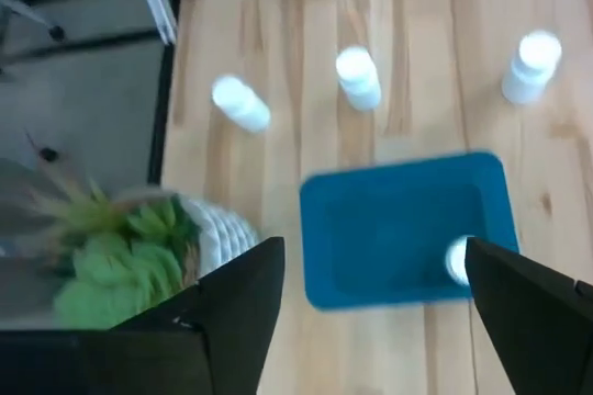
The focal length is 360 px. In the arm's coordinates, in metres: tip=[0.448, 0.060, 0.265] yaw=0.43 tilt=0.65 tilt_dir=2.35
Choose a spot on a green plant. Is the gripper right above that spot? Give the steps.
Green plant: at (104, 258)
Going straight down, the gripper lands at: (426, 275)
Offset right in the picture: about -0.219 m
Offset up in the picture: about 0.008 m
Picture right, in the arm's axes = (cos(yaw), sin(yaw)) = (cos(0.43), sin(0.43)) = (0.909, 0.417)
Picture up, in the arm's axes = (-sin(yaw), cos(yaw)) = (-0.417, 0.909)
Move = offset right * picture right + offset up * picture up = -0.219 * (0.909, 0.417) + 0.008 * (-0.417, 0.909) = (-0.202, -0.084) m
Target = tip + move = (0.448, 0.060) + (-0.202, -0.084) = (0.246, -0.024) m
Distance to move = sqrt((-0.202)^2 + (-0.084)^2) = 0.219 m
Lined up (within 0.02 m)? 0.219 >= 0.02, so no
